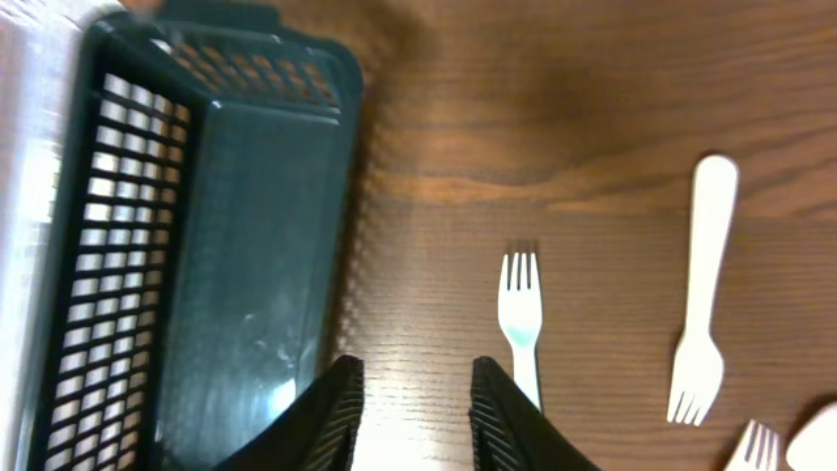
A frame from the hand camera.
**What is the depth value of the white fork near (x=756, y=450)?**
24.9 centimeters

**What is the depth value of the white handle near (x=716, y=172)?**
24.4 centimeters

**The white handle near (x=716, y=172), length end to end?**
10.1 centimeters

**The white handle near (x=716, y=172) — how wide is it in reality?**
1.9 centimeters

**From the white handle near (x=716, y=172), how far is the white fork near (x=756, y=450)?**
16.7 centimeters

